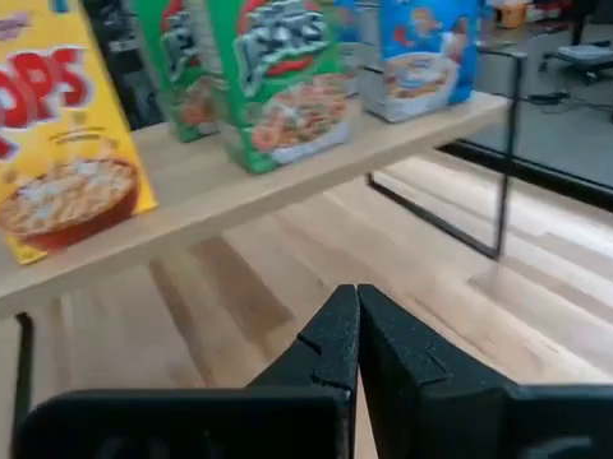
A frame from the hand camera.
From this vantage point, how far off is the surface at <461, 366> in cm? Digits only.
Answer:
6.3
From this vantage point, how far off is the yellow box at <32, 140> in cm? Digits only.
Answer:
20.1
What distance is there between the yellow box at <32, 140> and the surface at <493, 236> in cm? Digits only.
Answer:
38.0
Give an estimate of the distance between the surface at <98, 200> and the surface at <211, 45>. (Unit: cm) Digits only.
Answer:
10.4
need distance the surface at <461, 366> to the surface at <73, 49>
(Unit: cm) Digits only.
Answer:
21.8
